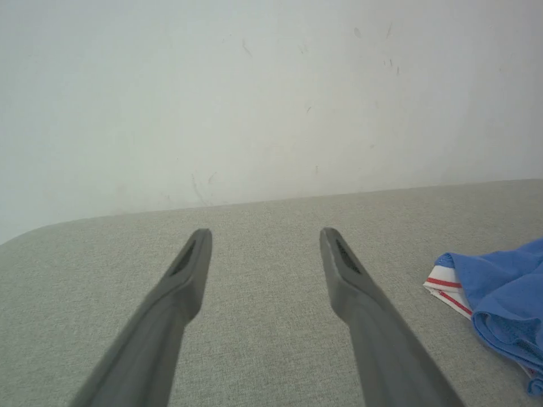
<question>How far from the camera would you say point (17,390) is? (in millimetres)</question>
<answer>203</answer>
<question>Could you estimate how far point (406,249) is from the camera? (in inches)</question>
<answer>12.5</answer>
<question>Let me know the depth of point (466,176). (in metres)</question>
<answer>0.702</answer>
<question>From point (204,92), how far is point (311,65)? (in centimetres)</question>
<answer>20.2</answer>
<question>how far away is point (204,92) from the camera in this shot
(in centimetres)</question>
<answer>49.9</answer>
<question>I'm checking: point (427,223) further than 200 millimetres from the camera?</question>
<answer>yes</answer>
